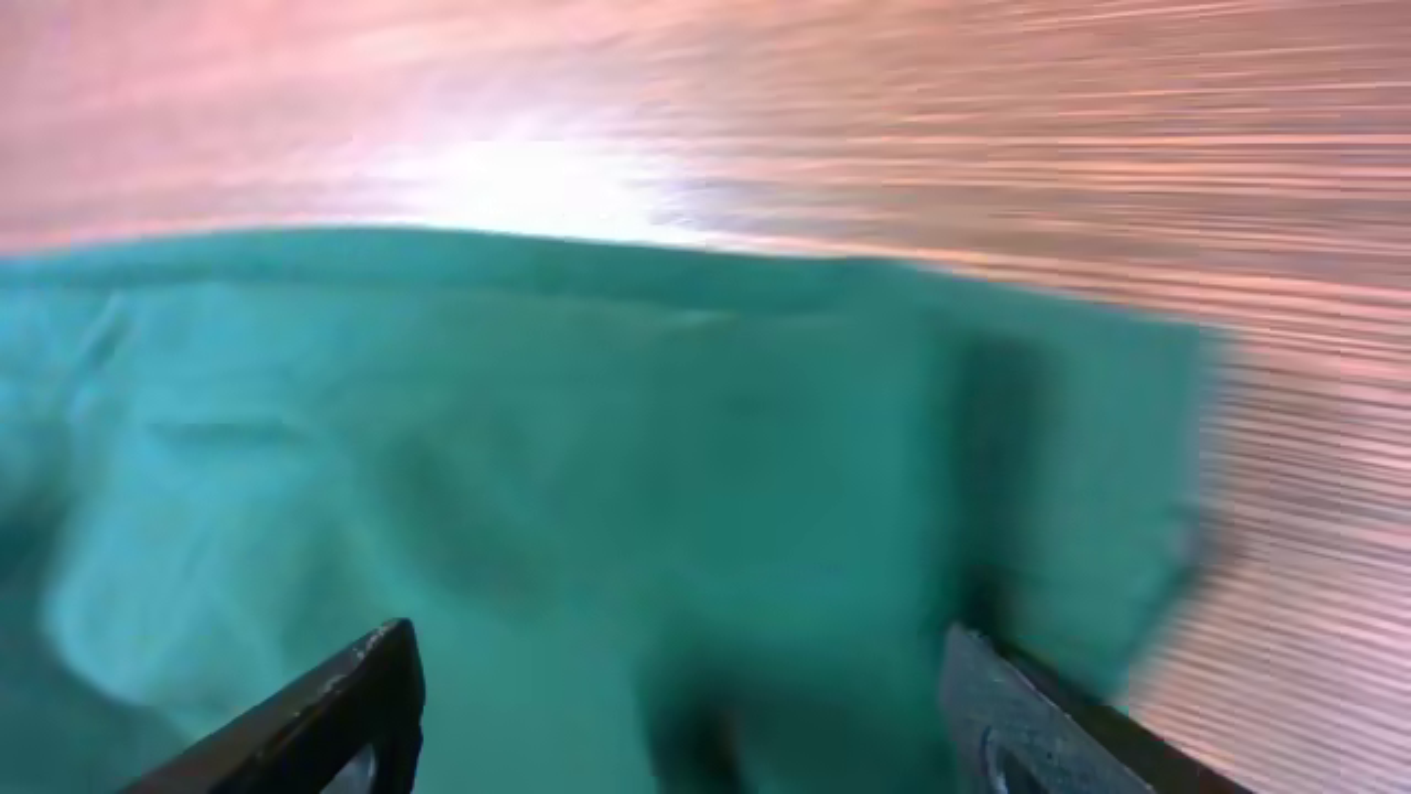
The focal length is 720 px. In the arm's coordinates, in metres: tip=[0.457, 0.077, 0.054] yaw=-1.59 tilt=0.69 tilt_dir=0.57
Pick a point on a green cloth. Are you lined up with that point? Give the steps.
Green cloth: at (684, 466)
Where the gripper would land if lowered straight down: (827, 592)
Error right in the image ≈ -0.035 m
Error up in the image ≈ 0.027 m
Image right, in the arm's axes = (cos(yaw), sin(yaw)) = (cos(-1.59), sin(-1.59)) = (-0.019, -1.000)
Image up, in the arm's axes = (-sin(yaw), cos(yaw)) = (1.000, -0.019)
Move = error right * image right + error up * image up = -0.035 * (-0.019, -1.000) + 0.027 * (1.000, -0.019) = (0.028, 0.034) m
Goal = tip + move = (0.457, 0.077) + (0.028, 0.034) = (0.485, 0.111) m
Distance to move = sqrt(0.028^2 + 0.034^2) = 0.044 m
Lined up (within 0.02 m)? 0.044 >= 0.02, so no
